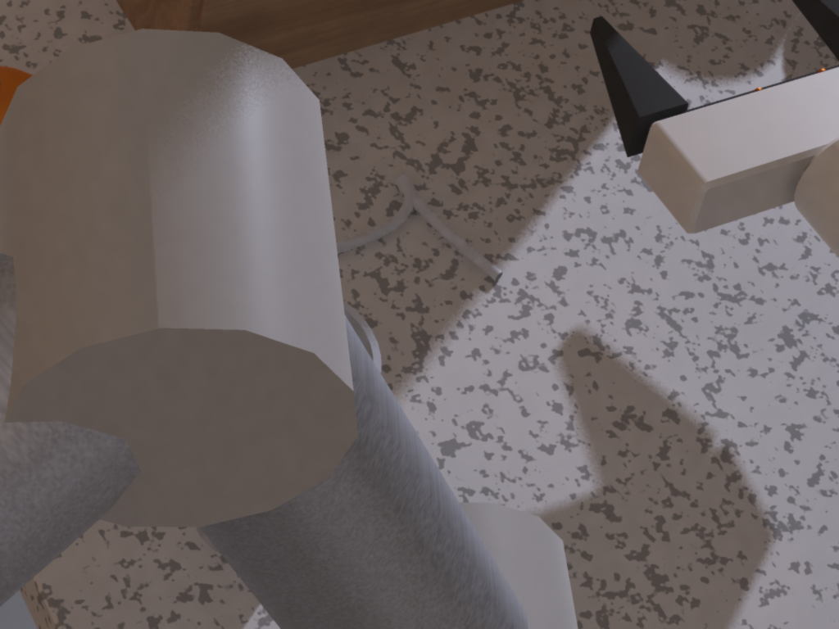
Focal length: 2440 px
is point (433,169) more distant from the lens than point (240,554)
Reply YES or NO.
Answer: YES
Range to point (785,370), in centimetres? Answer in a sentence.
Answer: Seen from the camera, point (785,370) lies at a depth of 109.1 cm.
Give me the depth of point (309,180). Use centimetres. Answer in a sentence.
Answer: The camera is separated from point (309,180) by 62.5 cm.
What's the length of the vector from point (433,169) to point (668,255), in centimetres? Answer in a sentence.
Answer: A string stretched from point (433,169) to point (668,255) would measure 11.5 cm.
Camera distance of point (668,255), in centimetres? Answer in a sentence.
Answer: From the viewpoint of this photo, point (668,255) is 112.1 cm away.
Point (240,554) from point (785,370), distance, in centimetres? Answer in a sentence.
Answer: The distance of point (240,554) from point (785,370) is about 45.6 cm.
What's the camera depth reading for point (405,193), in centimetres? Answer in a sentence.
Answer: The picture puts point (405,193) at a depth of 110.9 cm.
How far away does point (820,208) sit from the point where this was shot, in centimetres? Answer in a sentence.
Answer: Measured from the camera, point (820,208) is 100.9 cm away.
